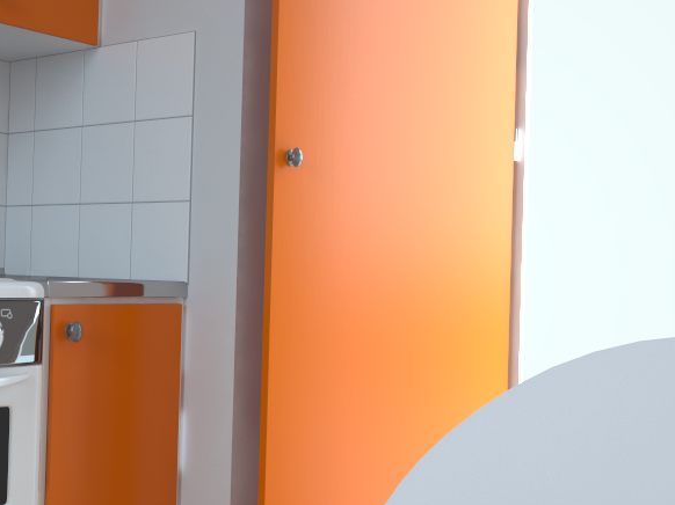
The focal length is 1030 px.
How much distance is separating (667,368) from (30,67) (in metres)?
2.39

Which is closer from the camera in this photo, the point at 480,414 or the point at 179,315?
the point at 480,414

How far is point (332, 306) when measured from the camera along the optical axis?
2.22 m

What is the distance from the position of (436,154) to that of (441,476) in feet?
6.46

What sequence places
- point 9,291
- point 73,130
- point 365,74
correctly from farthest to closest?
point 73,130
point 365,74
point 9,291

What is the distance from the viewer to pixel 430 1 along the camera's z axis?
8.09 feet

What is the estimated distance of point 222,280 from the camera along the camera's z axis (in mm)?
2189

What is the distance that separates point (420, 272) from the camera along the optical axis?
2445 millimetres

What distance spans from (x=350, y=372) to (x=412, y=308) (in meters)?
0.25

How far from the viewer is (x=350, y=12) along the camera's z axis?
2255 millimetres

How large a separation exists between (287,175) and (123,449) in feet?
2.15

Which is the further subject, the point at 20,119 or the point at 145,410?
the point at 20,119

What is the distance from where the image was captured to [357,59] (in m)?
2.27

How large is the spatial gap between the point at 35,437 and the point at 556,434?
1.61 meters

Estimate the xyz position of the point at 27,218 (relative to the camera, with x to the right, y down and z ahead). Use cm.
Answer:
(-78, -9, 260)

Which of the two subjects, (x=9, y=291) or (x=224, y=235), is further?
(x=224, y=235)

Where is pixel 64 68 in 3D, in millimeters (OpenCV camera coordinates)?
(-667, -449, 2529)

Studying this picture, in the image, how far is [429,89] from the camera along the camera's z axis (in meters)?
2.47

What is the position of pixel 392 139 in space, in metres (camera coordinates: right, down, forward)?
(0.13, -0.26, 2.36)

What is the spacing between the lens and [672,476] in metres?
0.44

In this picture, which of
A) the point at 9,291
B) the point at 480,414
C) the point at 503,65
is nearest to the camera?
the point at 480,414

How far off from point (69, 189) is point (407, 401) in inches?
37.9

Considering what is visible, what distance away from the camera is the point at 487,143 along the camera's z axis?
8.68ft
